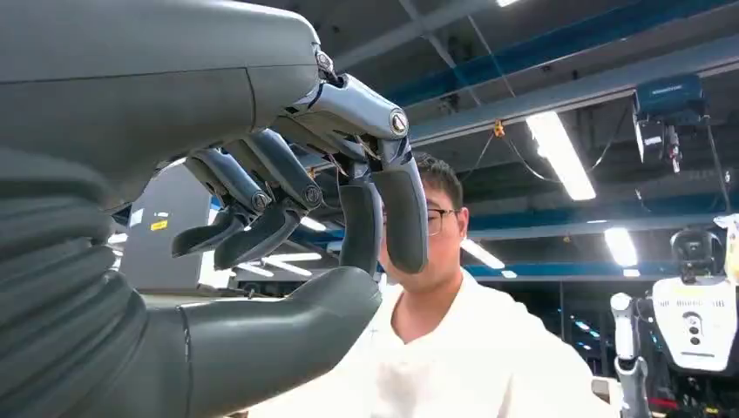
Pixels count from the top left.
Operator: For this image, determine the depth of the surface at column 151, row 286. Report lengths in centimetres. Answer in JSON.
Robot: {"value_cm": 63.0}
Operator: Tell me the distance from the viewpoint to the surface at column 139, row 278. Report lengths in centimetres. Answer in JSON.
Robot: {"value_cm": 66.4}
